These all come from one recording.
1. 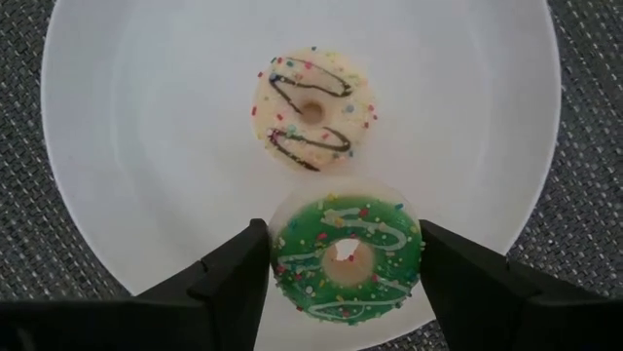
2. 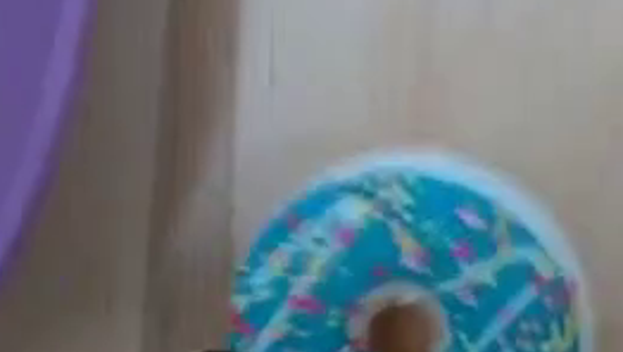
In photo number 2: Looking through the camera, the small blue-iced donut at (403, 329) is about 3.9 in away.
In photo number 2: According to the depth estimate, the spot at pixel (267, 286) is 3.9 in from the camera.
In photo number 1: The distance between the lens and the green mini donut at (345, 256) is 3.8 in.
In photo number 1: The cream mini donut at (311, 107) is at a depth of 4.7 in.
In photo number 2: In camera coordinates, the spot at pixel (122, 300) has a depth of 4.6 in.
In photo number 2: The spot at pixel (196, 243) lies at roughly 4.5 in from the camera.
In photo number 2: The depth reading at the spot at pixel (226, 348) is 4.5 in.
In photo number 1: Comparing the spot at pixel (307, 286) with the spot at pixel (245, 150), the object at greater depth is the spot at pixel (245, 150).
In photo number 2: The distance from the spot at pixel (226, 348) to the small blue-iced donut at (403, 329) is 1.2 in.
